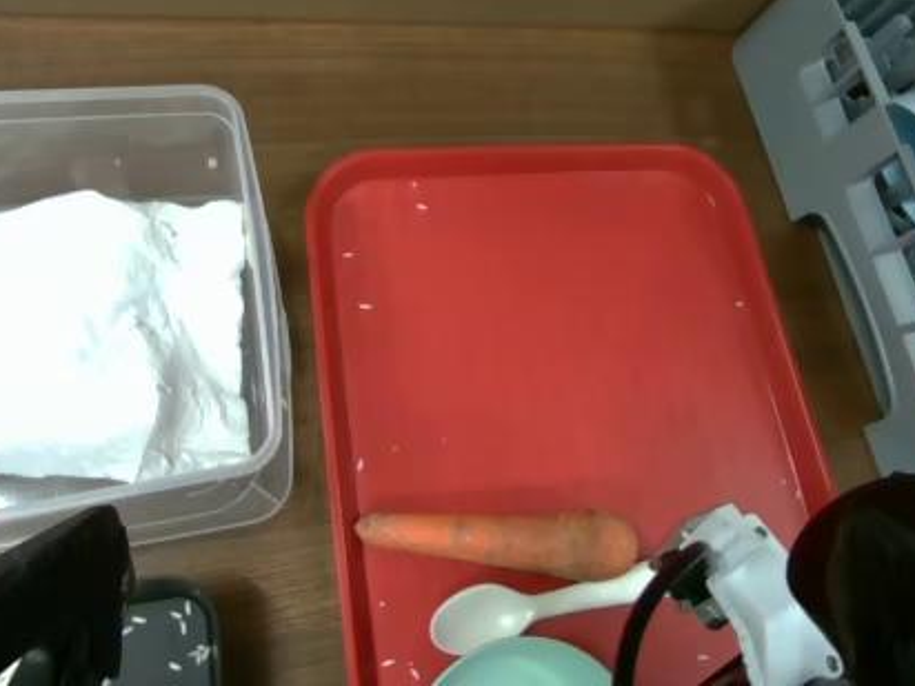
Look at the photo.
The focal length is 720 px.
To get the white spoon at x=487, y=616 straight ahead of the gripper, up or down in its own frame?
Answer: down
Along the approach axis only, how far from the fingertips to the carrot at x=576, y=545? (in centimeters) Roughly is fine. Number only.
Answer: 20
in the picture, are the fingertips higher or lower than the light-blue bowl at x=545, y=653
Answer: higher
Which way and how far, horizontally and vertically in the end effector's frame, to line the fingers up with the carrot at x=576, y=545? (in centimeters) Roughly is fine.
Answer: 5 to the right, 21 down
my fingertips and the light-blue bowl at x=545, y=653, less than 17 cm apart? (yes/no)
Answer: no
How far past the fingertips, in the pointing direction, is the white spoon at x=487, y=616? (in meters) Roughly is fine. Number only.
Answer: 0.19
